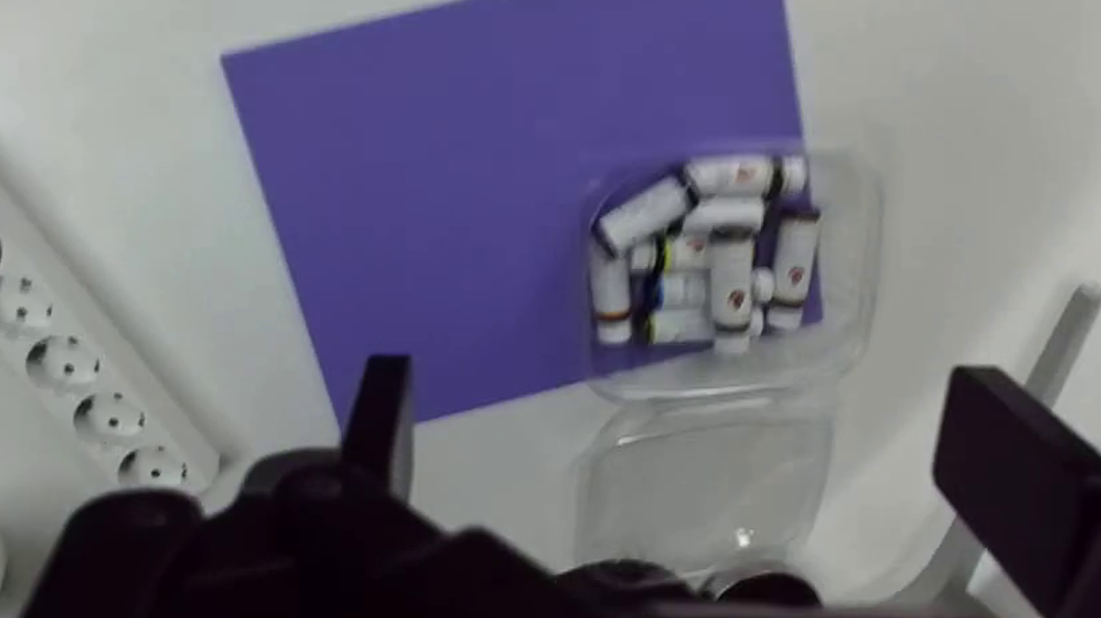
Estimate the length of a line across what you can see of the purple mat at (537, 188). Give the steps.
True span ≈ 32.3 cm
Edge pixels: (281, 248), (800, 127)
Span in the image = √((800 − 281)² + (248 − 127)²) = 533 px
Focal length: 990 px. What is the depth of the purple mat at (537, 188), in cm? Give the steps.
Distance = focal length × true span / span in the image = 990 × 32.3 / 533 = 60.0 cm
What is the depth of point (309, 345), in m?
0.61
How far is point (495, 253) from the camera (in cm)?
60.5
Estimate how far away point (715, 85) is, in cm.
58.9
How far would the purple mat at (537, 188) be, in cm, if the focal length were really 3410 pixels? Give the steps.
Distance = focal length × true span / span in the image = 3410 × 32.3 / 533 = 206.6 cm
